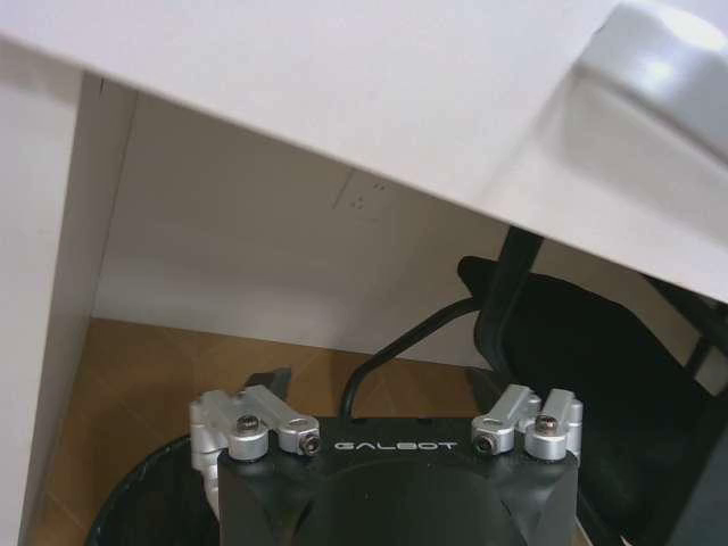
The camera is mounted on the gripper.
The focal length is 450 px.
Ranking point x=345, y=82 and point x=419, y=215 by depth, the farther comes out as point x=419, y=215.
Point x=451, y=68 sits 0.15 m from the camera.
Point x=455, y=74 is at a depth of 0.15 m.
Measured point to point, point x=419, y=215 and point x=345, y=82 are 0.69 m apart.
